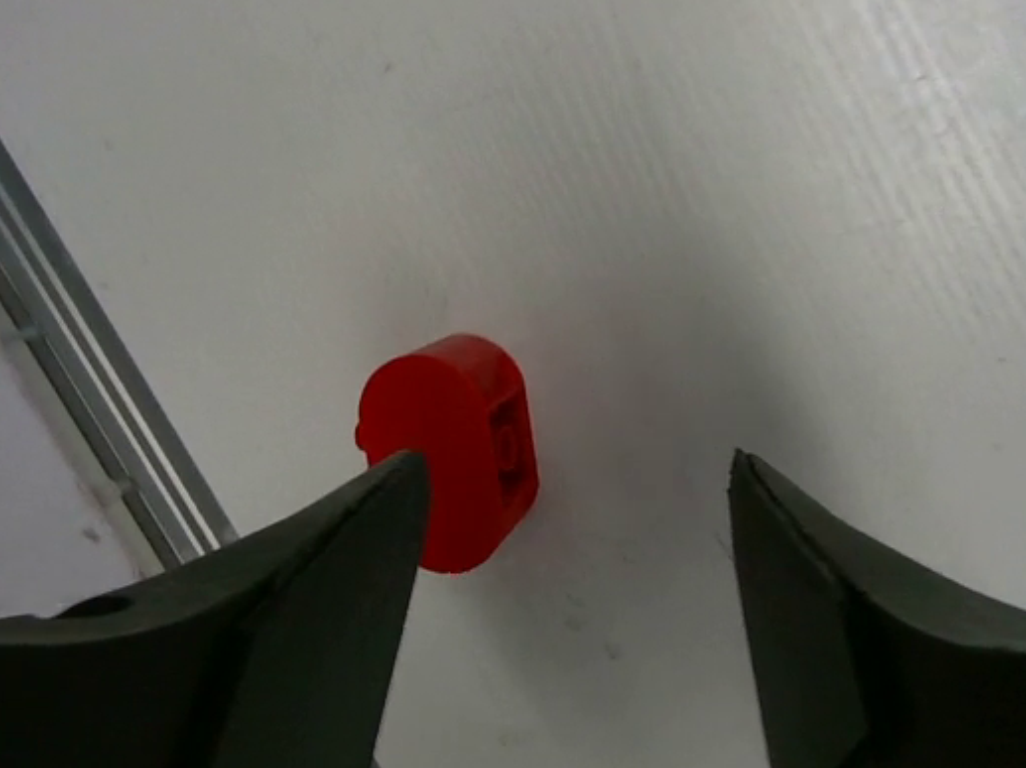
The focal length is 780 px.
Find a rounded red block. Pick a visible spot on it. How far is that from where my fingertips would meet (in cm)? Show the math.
Where the fingertips would meet: at (576, 471), depth ~ 14.9 cm
Rounded red block: at (447, 401), depth ~ 20.6 cm
Forward = object depth - fingertip depth = 20.6 - 14.9 = 5.7 cm
Right of the fingertips ~ -3.7 cm
Down from the fingertips ~ -1.2 cm
Total distance = sqrt(forward**2 + right**2 + down**2) = sqrt(5.7**2 + (-3.7)**2 + (-1.2)**2) = 6.9 cm
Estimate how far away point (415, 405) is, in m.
0.208
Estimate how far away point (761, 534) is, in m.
0.123
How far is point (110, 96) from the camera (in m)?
0.242
